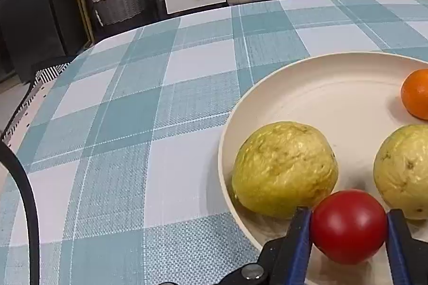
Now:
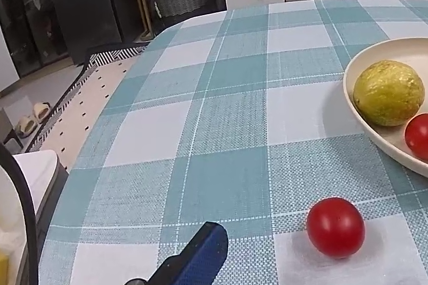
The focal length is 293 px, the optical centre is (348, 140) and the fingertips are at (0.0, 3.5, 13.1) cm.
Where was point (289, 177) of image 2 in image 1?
[164, 276]
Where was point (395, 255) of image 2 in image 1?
out of view
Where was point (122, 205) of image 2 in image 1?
out of view
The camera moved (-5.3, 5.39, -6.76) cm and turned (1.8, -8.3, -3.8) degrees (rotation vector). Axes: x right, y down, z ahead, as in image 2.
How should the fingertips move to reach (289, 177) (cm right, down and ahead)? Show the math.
In image 1: (164, 276)
Lens distortion: too large to triangulate
Estimated depth ≈ 22.3 cm
Right of the camera = (x - centre x) * depth / focal length = (289 - 348) * 22.3 / 293 = -4.5 cm
Down from the camera = (y - centre y) * depth / focal length = (177 - 140) * 22.3 / 293 = 2.8 cm
From the fingertips = (right, down, depth) - fingertips = (-4.5, 2.8, 22.3) - (0.0, 3.5, 13.1) = (-4.5, -0.7, 9.2) cm
Would the fingertips close on that exact spot? no
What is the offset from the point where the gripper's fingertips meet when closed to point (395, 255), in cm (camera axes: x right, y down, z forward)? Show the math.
In image 1: out of view, so can't triangulate
Estimated depth ≈ 17.8 cm
Right of the camera ≈ 3.0 cm
Down from the camera ≈ 7.5 cm
From the fingertips = (right, down, depth) - fingertips = (3.0, 7.5, 17.8) - (0.0, 3.5, 13.1) = (3.0, 4.0, 4.7) cm
Would the fingertips close on that exact spot? no
